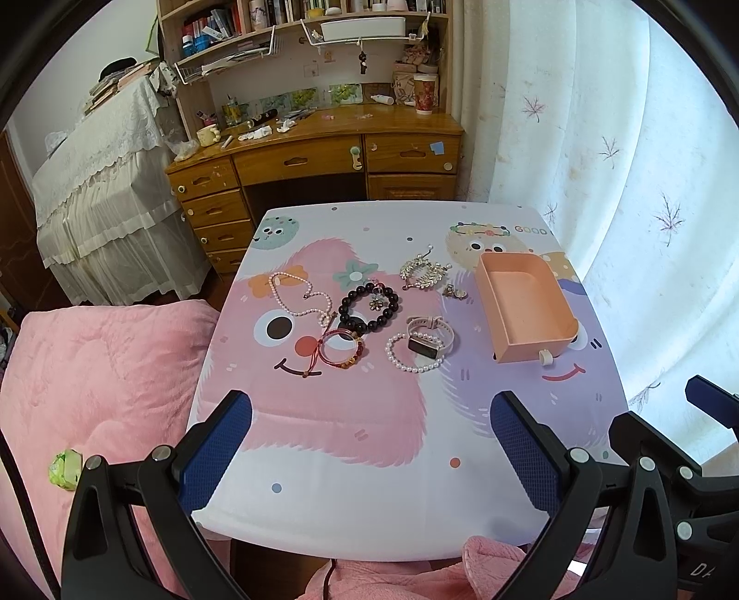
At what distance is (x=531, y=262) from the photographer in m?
0.436

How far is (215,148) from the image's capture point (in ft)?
2.858

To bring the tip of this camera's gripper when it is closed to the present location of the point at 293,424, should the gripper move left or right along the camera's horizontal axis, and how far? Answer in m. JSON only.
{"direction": "left", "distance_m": 0.095}

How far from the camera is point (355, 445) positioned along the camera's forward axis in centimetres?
31.4

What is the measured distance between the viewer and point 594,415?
0.294m

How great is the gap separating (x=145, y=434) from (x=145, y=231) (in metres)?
0.986

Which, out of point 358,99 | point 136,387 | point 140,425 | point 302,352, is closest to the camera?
point 302,352

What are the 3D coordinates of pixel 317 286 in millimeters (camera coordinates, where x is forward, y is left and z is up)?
(469, 86, 45)

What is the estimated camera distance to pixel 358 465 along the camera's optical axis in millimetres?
299

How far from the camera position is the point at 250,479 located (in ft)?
0.946

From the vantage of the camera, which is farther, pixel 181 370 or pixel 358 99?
pixel 358 99

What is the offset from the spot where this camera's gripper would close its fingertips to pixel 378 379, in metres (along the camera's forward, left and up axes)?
(0.233, -0.013, -0.051)

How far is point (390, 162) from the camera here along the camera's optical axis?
0.897 meters

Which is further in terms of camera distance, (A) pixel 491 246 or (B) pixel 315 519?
(A) pixel 491 246

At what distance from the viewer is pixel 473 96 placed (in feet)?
2.185

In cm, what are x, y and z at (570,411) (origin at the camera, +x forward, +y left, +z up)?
(30.5, -28.0, -13.7)

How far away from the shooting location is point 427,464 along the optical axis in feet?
0.962

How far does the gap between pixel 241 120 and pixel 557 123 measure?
1.403 m

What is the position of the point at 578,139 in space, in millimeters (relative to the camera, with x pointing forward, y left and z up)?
(332, -377, 313)

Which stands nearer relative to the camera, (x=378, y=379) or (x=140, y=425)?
(x=378, y=379)

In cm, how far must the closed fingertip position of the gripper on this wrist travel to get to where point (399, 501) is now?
22.8

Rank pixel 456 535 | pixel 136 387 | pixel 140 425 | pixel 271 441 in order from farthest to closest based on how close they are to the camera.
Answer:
pixel 136 387 → pixel 140 425 → pixel 271 441 → pixel 456 535

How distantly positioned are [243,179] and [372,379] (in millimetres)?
968

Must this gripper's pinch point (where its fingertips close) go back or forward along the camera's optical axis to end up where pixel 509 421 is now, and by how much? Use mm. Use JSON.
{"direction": "back", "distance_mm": 37}

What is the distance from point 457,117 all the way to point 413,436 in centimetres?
107.0

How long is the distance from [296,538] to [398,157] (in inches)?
40.98

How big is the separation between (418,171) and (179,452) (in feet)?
3.425
